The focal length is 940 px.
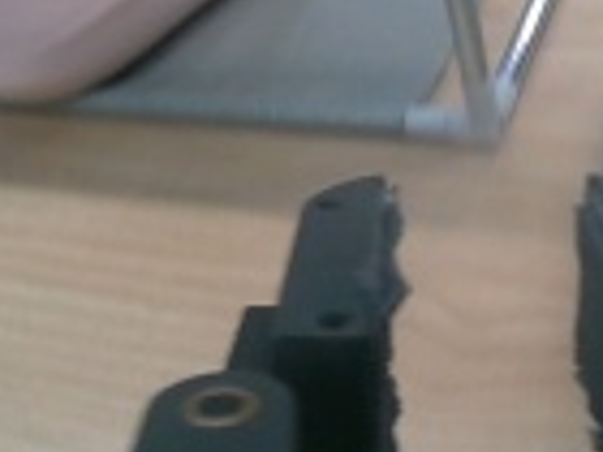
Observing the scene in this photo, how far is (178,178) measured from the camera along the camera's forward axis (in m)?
0.365

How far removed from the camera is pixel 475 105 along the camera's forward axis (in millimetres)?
316

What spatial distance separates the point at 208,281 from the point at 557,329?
0.390ft

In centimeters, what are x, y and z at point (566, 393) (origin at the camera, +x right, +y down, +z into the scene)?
(7.2, 4.5, 24.8)

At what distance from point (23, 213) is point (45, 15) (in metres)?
0.090

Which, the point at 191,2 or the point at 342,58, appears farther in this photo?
the point at 191,2

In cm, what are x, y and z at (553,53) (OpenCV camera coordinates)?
(9.8, -6.7, 35.3)

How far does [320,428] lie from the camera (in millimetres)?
78

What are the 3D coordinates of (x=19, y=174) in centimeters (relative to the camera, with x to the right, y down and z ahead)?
(-11.4, -2.1, 39.7)

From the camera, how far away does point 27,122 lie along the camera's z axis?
0.424 meters

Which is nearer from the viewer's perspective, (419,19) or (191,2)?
(419,19)

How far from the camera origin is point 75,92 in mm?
409

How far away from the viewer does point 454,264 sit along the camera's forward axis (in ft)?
0.961

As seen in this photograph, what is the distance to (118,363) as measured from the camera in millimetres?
307

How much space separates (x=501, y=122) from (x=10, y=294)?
184mm

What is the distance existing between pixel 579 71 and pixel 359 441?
0.292 m

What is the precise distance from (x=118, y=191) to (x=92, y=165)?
0.025m

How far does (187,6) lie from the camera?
42.9cm

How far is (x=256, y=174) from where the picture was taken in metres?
0.353

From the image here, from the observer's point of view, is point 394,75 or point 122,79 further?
point 122,79

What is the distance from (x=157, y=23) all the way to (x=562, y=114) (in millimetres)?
186
